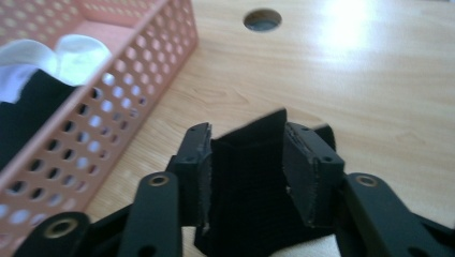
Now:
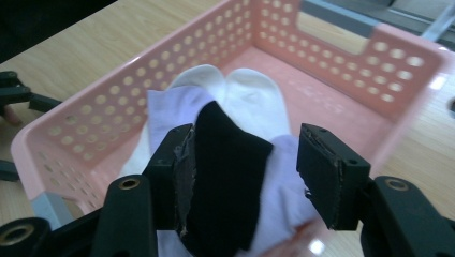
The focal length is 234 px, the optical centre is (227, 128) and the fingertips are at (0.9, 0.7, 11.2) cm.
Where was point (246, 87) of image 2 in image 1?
[77, 53]
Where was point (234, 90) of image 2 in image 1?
[66, 59]
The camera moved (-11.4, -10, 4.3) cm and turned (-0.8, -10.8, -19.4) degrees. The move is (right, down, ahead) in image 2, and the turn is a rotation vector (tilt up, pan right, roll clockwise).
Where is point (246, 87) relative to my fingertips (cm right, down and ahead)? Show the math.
In image 1: (77, 53)
Lens distortion: small
Corrected for the turn = (77, 53) rotated by (0.8, 10.8, 19.4) degrees = (162, 21)
Disparity in x = 162 - 246 = -84 px
Pixels from centre = 162 - 227 = -65 px
Depth = (focal length × move right - pixels from centre × move ahead) / disparity = (234 × (-11.4) - (-65) × 4.3) / (-84) = (-2667.6 - (-279.5)) / (-84) = -2388.1 / (-84) = 28.4 cm
Right of the camera = (x - centre x) × depth / focal length = (246 - 227) × 28.4 / 234 = 2.3 cm
Down from the camera = (y - centre y) × depth / focal length = (87 - 128) × 28.4 / 234 = -5.0 cm
From the fingertips = (right, down, depth) - fingertips = (2.3, -5.0, 28.4) - (0.9, 0.7, 11.2) = (1.4, -5.7, 17.2) cm
Would the fingertips close on that exact spot? no
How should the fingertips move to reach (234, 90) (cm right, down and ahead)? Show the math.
In image 1: (66, 59)
Lens distortion: small
Corrected for the turn = (66, 59) rotated by (0.8, 10.8, 19.4) degrees = (151, 24)
Disparity in x = 151 - 234 = -83 px
Pixels from centre = 151 - 227 = -76 px
Depth = (focal length × move right - pixels from centre × move ahead) / disparity = (234 × (-11.4) - (-76) × 4.3) / (-83) = (-2667.6 - (-326.8)) / (-83) = -2340.8 / (-83) = 28.2 cm
Right of the camera = (x - centre x) × depth / focal length = (234 - 227) × 28.2 / 234 = 0.8 cm
Down from the camera = (y - centre y) × depth / focal length = (90 - 128) × 28.2 / 234 = -4.6 cm
From the fingertips = (right, down, depth) - fingertips = (0.8, -4.6, 28.2) - (0.9, 0.7, 11.2) = (-0.1, -5.3, 17.0) cm
Would the fingertips close on that exact spot? no
